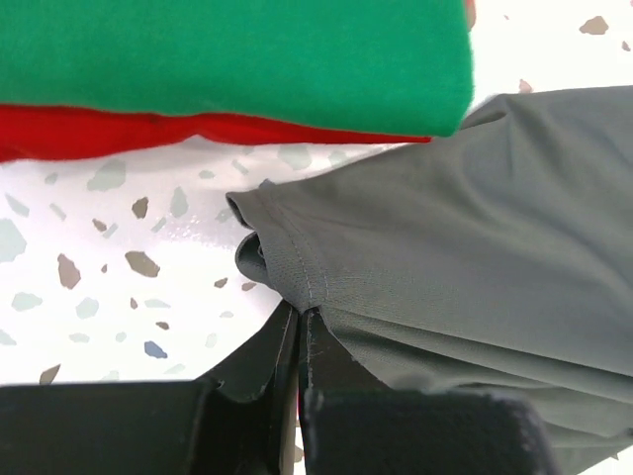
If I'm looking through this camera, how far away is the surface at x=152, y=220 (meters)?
Its depth is about 0.220 meters.
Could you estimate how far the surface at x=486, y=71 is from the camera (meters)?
Close to 0.222 meters.
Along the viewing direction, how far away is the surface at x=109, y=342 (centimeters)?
The camera is 23.3 centimeters from the surface at x=109, y=342.
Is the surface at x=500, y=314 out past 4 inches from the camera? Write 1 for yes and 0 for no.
1
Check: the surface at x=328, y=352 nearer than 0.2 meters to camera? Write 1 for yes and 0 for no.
1
